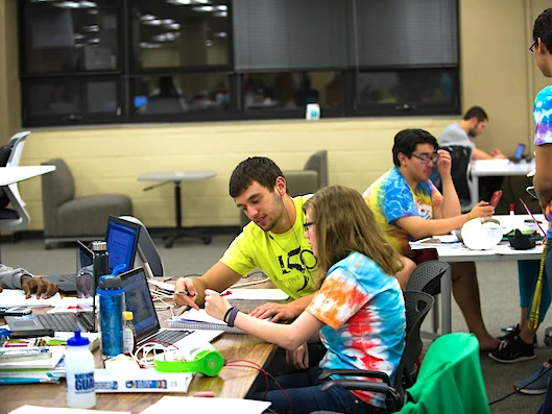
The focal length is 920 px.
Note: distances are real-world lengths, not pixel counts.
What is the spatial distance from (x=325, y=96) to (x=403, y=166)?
524 centimetres

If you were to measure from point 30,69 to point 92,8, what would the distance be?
0.90m

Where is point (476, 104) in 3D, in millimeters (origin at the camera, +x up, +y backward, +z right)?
(1027, -9228, 2013)

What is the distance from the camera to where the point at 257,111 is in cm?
962

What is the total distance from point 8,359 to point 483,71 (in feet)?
24.6

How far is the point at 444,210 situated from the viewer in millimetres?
4842

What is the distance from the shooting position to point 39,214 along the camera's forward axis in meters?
9.57

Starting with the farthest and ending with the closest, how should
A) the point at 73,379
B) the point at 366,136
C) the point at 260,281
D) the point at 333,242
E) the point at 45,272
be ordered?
the point at 366,136, the point at 45,272, the point at 260,281, the point at 333,242, the point at 73,379

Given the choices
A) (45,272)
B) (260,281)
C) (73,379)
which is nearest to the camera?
(73,379)

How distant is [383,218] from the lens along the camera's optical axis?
4.47 m

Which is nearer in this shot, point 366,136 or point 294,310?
point 294,310

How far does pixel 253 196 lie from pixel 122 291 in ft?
2.78

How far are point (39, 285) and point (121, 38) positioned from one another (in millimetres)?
6496

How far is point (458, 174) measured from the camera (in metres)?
7.66

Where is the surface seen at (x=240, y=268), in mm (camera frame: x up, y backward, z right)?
(-231, -3456, -133)

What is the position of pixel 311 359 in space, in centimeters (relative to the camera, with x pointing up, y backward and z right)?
(-54, -324, 12)

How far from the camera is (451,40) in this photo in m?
9.35

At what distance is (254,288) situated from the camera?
145 inches

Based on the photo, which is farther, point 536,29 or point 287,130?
point 287,130

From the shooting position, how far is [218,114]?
9635 mm

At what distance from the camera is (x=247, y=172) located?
3314mm

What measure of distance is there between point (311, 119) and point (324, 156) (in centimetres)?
55

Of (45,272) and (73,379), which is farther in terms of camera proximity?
(45,272)
